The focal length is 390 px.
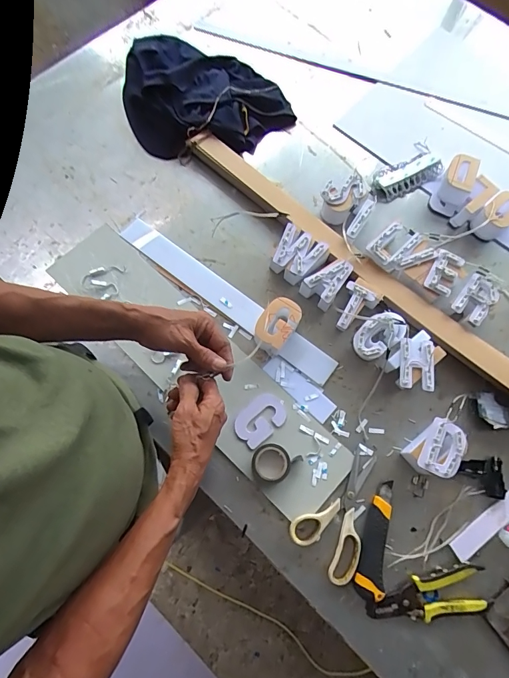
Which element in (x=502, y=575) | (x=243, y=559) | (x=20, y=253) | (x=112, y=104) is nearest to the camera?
(x=502, y=575)

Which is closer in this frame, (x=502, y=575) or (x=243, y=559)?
(x=502, y=575)

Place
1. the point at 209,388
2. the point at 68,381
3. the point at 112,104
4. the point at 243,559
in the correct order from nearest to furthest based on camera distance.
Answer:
the point at 68,381 → the point at 209,388 → the point at 112,104 → the point at 243,559

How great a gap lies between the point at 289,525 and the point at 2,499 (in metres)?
0.425

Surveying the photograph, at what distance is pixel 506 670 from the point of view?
0.536 meters

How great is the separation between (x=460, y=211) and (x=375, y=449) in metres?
0.475

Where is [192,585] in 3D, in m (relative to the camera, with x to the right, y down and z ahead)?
(-0.191, 0.765, 1.208)

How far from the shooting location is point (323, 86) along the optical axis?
0.822 metres

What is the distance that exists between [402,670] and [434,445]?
12.10 inches

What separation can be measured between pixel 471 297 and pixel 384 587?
0.472m

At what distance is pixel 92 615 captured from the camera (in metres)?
0.352

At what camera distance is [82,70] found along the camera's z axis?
0.832 meters

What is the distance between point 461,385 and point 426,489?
18.3 cm

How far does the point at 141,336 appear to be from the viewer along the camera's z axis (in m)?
0.504

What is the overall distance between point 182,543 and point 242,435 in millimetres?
819

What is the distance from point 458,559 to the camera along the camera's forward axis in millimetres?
570

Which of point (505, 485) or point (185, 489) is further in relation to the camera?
point (505, 485)

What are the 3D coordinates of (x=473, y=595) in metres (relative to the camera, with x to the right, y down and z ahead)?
(0.315, 0.369, 0.561)

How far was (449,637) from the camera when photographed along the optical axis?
0.551 m

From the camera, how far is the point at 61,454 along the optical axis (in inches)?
12.74

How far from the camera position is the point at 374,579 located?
55.1cm

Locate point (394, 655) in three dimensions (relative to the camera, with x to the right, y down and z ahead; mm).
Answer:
(194, 440, 541)
